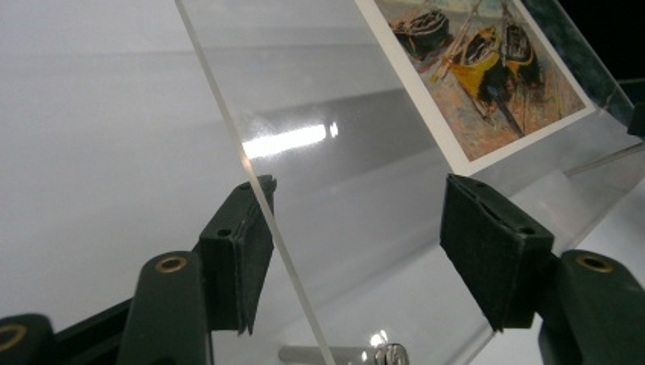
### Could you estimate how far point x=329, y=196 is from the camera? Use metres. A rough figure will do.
0.19

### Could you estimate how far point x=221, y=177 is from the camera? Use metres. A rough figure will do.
0.17

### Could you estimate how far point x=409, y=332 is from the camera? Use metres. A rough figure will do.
0.15

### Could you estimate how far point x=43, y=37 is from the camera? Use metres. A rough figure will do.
0.19

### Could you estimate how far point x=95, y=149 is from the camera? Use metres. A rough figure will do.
0.16

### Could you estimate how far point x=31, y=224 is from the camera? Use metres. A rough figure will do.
0.13

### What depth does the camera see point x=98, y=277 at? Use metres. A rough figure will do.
0.13

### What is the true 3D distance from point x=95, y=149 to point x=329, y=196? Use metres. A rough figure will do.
0.12

